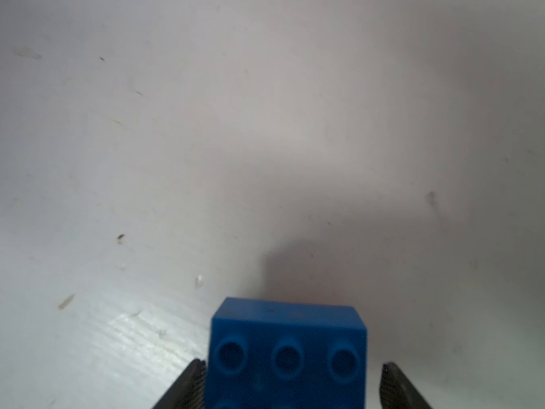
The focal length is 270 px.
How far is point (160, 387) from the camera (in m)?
0.115
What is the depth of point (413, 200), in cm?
11.3
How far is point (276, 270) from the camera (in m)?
0.113
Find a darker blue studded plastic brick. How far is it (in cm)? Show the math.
Pixel: (286, 362)
Edges: (209, 354), (365, 359)
Apparent span = √((365 - 209)² + (359 - 354)²) = 156 px
Real span ≈ 4.5 cm
Depth = focal length × real span / apparent span = 270 × 4.5 / 156 = 7.8 cm
